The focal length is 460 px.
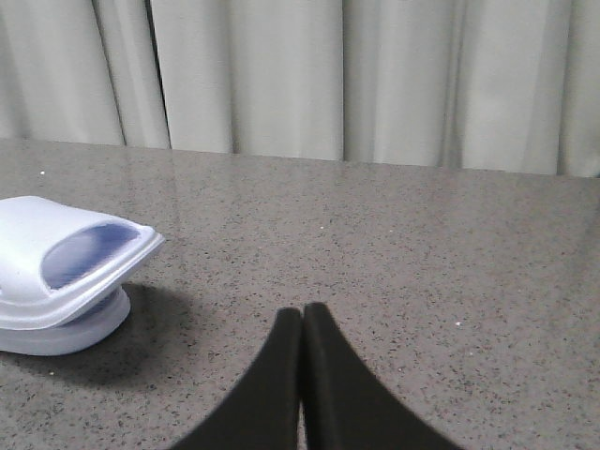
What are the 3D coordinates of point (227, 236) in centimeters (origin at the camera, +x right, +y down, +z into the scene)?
(-7.9, 2.2, 47.5)

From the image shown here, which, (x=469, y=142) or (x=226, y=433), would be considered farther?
(x=469, y=142)

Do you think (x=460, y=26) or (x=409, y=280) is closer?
(x=409, y=280)

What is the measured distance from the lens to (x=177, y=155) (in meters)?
0.685

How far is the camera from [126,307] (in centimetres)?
35.3

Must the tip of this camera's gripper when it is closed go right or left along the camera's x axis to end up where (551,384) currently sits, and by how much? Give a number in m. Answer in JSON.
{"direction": "right", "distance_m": 0.163}

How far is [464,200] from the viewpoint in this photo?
561 millimetres

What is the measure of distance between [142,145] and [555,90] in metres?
0.589

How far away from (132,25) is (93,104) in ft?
0.461

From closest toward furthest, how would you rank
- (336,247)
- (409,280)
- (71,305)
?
(71,305), (409,280), (336,247)

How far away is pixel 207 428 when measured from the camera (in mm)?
66

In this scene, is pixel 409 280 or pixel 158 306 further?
pixel 409 280

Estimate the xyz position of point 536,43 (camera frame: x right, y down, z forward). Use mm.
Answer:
(286, -211, 569)

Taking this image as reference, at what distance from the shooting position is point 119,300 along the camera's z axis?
1.139 ft

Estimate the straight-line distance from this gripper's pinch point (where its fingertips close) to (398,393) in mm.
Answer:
208

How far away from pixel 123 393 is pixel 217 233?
8.16 inches

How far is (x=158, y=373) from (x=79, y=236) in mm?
105

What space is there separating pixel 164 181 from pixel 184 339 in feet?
1.010

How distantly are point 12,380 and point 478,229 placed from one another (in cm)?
43.6

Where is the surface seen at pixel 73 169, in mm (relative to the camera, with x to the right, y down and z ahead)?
(-314, -63, 631)

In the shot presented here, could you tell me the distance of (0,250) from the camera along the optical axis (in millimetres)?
271

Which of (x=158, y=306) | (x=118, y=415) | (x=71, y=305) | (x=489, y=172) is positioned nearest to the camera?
(x=71, y=305)

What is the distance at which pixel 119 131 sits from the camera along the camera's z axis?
2.349ft

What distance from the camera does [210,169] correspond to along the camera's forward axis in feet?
2.092

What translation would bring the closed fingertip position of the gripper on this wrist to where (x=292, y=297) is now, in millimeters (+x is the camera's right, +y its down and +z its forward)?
(-10, 37, 268)

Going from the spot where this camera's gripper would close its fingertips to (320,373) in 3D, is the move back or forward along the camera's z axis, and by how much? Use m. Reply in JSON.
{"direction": "back", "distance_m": 0.035}

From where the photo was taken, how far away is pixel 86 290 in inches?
9.81
